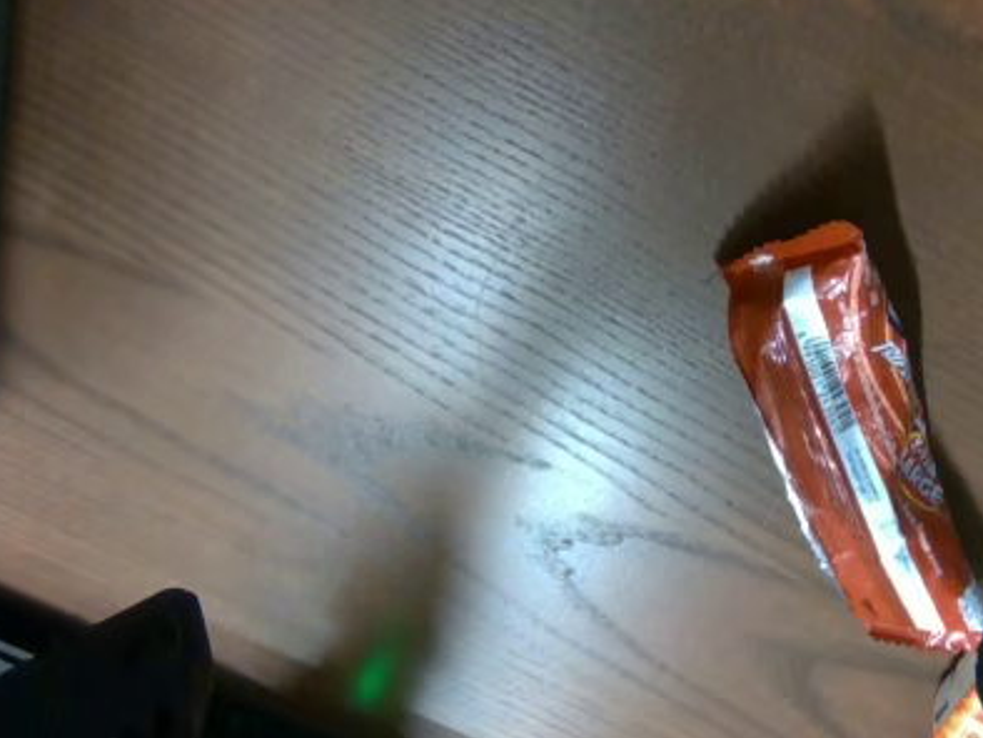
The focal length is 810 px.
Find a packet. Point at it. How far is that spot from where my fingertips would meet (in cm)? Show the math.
Where the fingertips would meet: pixel (581, 637), depth ≈ 9.5 cm
Packet: pixel (814, 325), depth ≈ 23.4 cm
Ahead = object depth - fingertip depth = 23.4 - 9.5 = 13.9 cm
Right of the fingertips ≈ 6.6 cm
Down from the fingertips ≈ -4.1 cm
Straight-line distance = √(ahead² + right² + down²) = √(13.9² + 6.6² + (-4.1)²) = 15.9 cm
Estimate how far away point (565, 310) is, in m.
0.273
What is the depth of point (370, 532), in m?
0.331
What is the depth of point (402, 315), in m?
0.282
